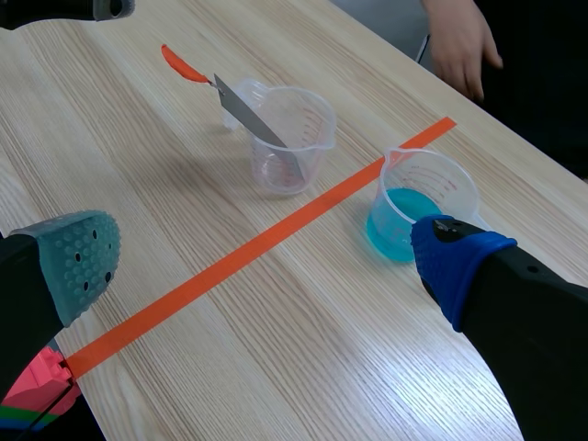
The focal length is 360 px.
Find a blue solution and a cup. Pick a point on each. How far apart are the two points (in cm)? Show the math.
Blue solution: pixel (417, 206), depth ≈ 38.9 cm
Cup: pixel (303, 119), depth ≈ 40.2 cm
Difference across the image ≈ 15.7 cm
Depth difference = 40.2 - 38.9 = 1.3 cm
Total distance = √(difference across the image² + depth difference²) = √(15.7² + 1.3²) = 15.8 cm
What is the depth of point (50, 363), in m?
0.265
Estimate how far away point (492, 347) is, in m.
0.081
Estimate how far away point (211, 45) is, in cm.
53.8
